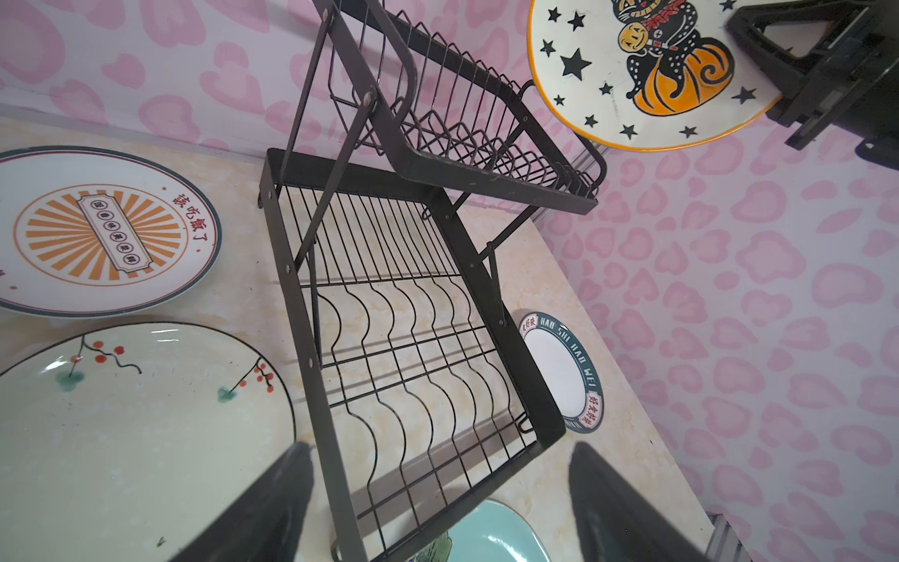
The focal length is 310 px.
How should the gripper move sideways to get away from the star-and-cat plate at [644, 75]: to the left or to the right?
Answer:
Left.
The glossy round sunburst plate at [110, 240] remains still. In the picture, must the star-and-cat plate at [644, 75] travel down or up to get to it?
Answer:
Down.
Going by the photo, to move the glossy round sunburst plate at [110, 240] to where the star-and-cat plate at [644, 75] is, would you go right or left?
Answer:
Right.
